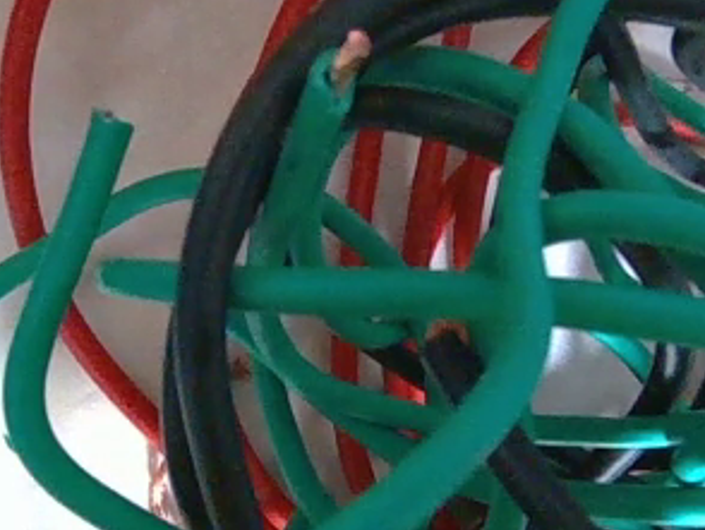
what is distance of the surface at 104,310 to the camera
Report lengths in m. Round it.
0.10
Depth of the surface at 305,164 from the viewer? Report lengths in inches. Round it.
3
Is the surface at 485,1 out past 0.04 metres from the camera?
yes
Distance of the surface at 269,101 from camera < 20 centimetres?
yes
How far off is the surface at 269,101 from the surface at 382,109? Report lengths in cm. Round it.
1
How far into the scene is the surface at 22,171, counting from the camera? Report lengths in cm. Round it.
10
